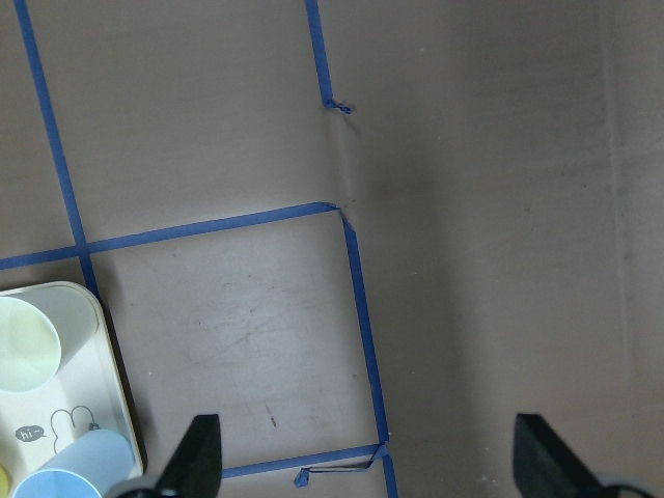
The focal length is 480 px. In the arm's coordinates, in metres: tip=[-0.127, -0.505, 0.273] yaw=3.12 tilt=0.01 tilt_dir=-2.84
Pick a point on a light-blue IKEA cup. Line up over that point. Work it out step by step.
Light-blue IKEA cup: pixel (98, 461)
Spot straight below the gripper: (347, 280)
Offset right in the image ≈ -0.216 m
Offset up in the image ≈ -0.143 m
Image right, in the arm's axes = (cos(yaw), sin(yaw)) = (cos(3.12), sin(3.12)) = (-1.000, 0.022)
Image up, in the arm's axes = (-sin(yaw), cos(yaw)) = (-0.022, -1.000)
Move = offset right × image right + offset up × image up = -0.216 × (-1.000, 0.022) + (-0.143) × (-0.022, -1.000) = (0.219, 0.138) m
Target = tip + move = (-0.127, -0.505) + (0.219, 0.138) = (0.092, -0.367) m
Length of the move = √(0.219² + 0.138²) = 0.259 m
Lined up before the move (within 0.02 m)? 0.259 ≥ 0.02, so no
